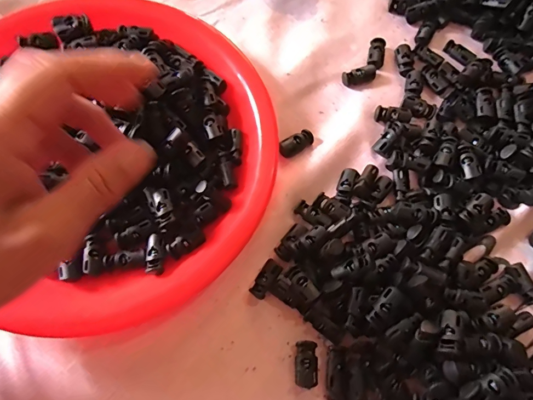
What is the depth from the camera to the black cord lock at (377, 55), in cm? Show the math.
Edges: (380, 37), (375, 68)
Actual size across the line of sight ~ 2.7 cm
Size in pixels = sqrt((380 - 375)**2 + (68 - 37)**2) = 31 px
Focal length ~ 380 px
Depth = focal length * actual size / size in pixels = 380 * 2.7 / 31 = 33.1 cm
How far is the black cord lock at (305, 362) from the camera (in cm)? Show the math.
Edges: (306, 340), (305, 389)
Actual size across the line of sight ~ 3.1 cm
Size in pixels = sqrt((306 - 305)**2 + (389 - 340)**2) = 49 px
Depth = focal length * actual size / size in pixels = 380 * 3.1 / 49 = 24.0 cm
